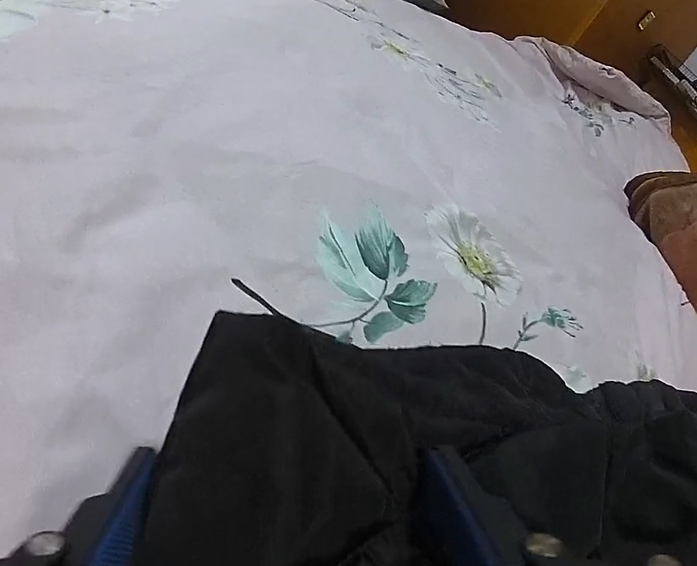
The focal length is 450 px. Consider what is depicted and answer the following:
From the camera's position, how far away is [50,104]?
223 millimetres

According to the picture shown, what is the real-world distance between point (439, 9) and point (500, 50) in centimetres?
49.3

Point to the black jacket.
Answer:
(445, 430)

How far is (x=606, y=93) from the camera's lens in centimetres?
100.0

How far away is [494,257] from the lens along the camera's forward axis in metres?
0.38

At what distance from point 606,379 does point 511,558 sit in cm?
38.3

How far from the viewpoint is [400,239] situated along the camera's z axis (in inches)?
12.88

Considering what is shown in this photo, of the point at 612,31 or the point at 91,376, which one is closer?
the point at 91,376

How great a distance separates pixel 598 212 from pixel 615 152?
461mm

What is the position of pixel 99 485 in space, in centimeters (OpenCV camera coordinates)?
(-9.1, 7.4, 13.7)

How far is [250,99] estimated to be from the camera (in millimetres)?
333

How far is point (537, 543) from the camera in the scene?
7.0 centimetres

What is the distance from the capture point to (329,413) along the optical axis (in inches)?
5.18

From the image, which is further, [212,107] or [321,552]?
[212,107]

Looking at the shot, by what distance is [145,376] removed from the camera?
17.4 cm

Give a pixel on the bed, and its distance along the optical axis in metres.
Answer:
(149, 158), 0.244 metres

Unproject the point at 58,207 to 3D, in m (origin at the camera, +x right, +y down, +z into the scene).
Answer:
(-0.142, -0.042, 0.191)

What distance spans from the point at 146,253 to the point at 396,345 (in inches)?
5.95

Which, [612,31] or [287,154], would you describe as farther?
[612,31]
